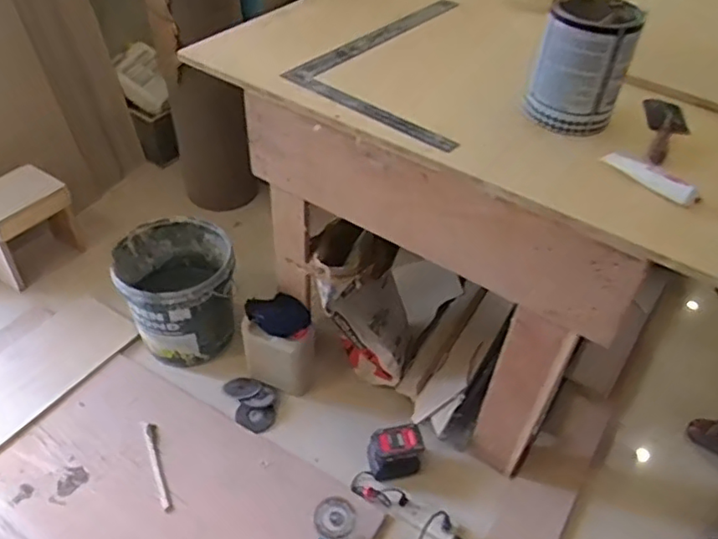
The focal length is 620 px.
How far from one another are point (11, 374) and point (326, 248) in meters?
1.002

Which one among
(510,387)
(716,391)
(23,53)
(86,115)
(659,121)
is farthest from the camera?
(86,115)

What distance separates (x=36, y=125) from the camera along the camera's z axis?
2.049 metres

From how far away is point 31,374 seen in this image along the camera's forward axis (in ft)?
5.861

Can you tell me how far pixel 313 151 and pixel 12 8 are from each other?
130.8cm

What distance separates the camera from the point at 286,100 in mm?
1221

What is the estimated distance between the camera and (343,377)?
5.644 ft

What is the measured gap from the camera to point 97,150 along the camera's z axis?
90.47 inches

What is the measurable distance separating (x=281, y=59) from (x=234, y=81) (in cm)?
10.9

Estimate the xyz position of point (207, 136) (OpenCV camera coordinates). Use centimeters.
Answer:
(-50.3, -43.9, 204.2)

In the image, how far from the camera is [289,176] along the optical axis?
4.377 ft

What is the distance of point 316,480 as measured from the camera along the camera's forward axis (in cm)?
145.2

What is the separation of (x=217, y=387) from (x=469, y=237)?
0.913 meters

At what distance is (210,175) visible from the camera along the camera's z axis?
2133 millimetres

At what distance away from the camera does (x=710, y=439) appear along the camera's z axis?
1590 millimetres

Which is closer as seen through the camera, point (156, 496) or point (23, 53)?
point (156, 496)

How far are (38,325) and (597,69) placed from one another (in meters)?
1.651

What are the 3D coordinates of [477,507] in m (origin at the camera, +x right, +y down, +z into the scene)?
(0.287, 0.577, 1.496)

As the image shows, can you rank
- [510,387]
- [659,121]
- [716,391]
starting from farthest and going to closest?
[716,391] > [510,387] > [659,121]

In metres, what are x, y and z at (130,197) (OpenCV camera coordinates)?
(-0.841, -0.264, 2.275)

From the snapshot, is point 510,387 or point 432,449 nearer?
point 510,387

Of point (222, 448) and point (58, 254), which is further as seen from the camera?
point (58, 254)

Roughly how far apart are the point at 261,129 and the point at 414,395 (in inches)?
31.05
